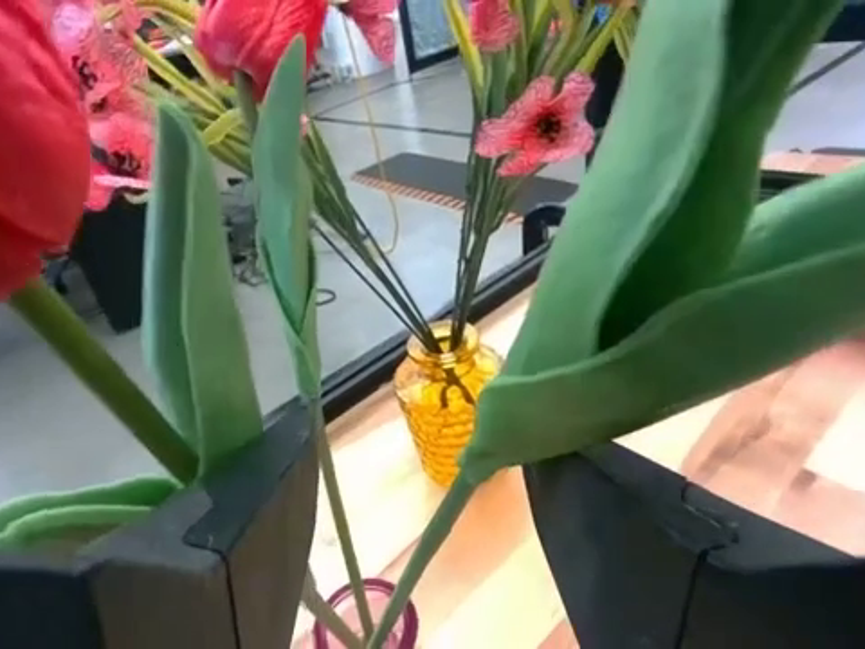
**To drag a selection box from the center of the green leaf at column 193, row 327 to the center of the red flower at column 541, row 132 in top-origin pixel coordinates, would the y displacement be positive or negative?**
Negative

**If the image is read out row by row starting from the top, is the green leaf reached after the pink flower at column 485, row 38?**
Yes

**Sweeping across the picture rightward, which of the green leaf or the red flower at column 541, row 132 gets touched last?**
The red flower

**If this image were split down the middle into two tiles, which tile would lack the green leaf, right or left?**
Right

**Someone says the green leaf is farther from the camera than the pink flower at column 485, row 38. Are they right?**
No

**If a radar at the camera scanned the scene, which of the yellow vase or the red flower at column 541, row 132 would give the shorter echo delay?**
The red flower

